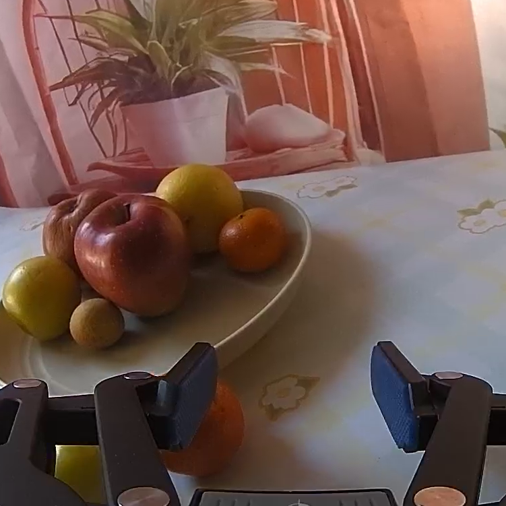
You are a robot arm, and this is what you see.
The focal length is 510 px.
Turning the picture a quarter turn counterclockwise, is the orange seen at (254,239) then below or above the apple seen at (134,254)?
Above
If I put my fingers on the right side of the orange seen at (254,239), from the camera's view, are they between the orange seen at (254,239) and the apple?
No
